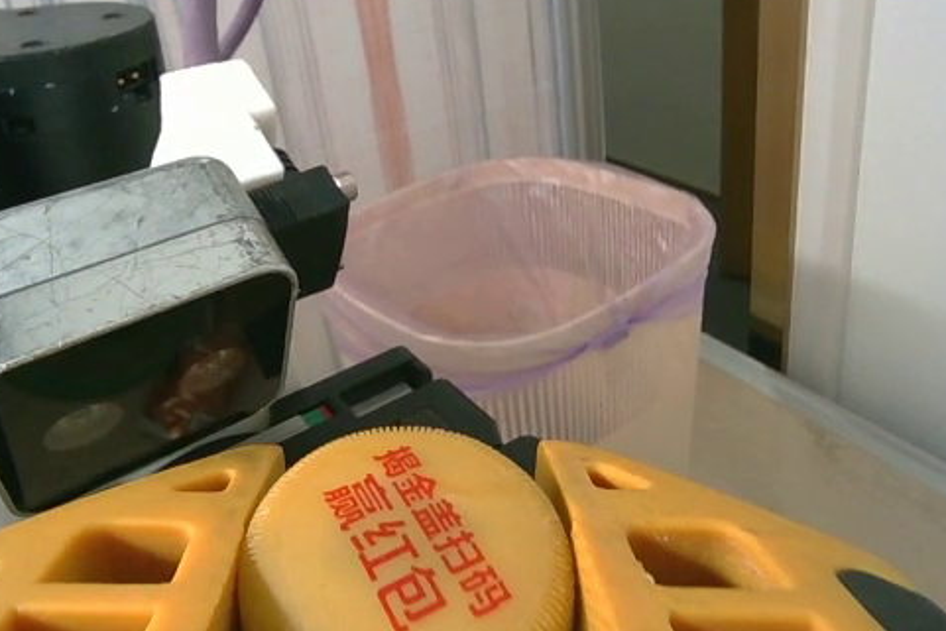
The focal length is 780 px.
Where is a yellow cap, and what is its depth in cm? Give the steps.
Position in the image: (404, 551)
Edge pixels: (242, 553), (569, 553)
Span in the image = 569 - 242 = 327 px
True span: about 2.8 cm
Distance = focal length * true span / span in the image = 780 * 2.8 / 327 = 6.7 cm
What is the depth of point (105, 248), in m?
0.106
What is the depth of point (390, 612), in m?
0.062
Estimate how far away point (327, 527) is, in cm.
6.9
